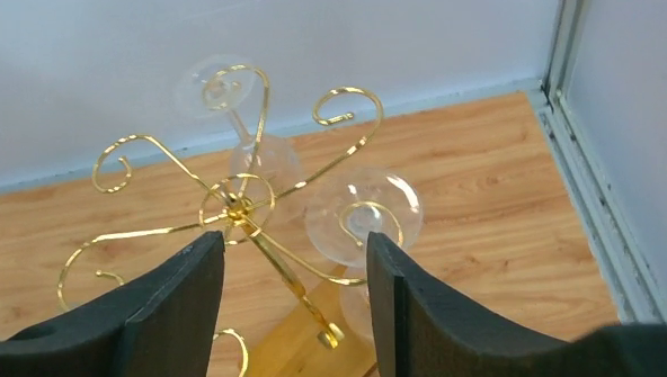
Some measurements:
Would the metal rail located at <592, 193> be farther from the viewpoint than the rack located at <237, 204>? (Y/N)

Y

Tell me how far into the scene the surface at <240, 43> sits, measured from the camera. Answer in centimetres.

67.5cm, roughly.

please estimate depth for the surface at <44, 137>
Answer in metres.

Its depth is about 0.792m.

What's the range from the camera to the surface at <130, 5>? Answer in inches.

Estimated at 23.9in.

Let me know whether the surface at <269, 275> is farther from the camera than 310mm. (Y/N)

Y

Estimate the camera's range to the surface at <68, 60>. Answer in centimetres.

Its depth is about 66.8cm.

